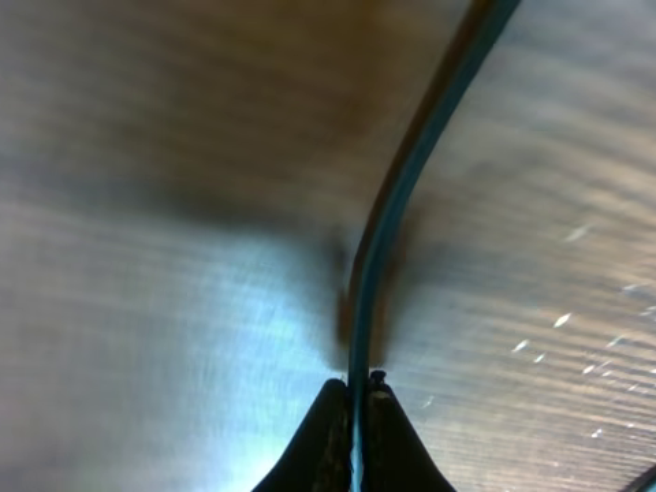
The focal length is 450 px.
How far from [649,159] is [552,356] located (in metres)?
0.05

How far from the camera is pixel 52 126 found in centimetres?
7.2

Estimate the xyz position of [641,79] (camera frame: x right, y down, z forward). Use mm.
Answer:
(47, -25, 62)

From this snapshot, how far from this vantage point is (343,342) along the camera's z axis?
0.10 meters

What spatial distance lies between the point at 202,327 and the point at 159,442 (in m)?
0.05

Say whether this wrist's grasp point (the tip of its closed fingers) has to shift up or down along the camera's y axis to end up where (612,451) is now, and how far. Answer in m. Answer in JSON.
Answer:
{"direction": "down", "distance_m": 0.025}

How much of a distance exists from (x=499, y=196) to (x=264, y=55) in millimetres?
44

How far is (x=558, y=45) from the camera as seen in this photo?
61 mm

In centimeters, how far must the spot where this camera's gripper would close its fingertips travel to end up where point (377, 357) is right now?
1.1

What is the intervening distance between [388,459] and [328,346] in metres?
0.04

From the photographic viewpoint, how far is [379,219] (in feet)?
0.26

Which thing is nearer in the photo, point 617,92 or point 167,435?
point 617,92

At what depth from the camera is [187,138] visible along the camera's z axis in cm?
7.2

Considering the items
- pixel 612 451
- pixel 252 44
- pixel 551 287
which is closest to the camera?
pixel 252 44

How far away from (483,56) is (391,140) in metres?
0.02

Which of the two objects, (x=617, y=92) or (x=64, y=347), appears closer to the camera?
(x=617, y=92)

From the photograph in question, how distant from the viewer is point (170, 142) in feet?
0.24

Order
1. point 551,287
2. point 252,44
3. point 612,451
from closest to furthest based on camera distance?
point 252,44 < point 551,287 < point 612,451

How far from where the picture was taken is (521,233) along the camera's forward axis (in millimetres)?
79

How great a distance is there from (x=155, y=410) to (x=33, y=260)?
0.05m

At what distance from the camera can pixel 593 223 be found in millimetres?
77

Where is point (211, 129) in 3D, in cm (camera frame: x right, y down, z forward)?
(-1.8, -1.8, 7.1)

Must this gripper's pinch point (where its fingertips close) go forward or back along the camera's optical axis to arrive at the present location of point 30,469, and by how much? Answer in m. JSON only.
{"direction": "forward", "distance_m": 0.039}

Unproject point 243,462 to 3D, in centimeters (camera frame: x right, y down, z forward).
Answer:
(-2.4, 6.2, 12.8)

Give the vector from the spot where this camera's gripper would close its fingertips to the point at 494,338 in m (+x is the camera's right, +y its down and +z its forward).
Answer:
(0.030, -0.014, 0.000)

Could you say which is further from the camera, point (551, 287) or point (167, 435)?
point (167, 435)

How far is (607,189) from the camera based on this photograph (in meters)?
0.07
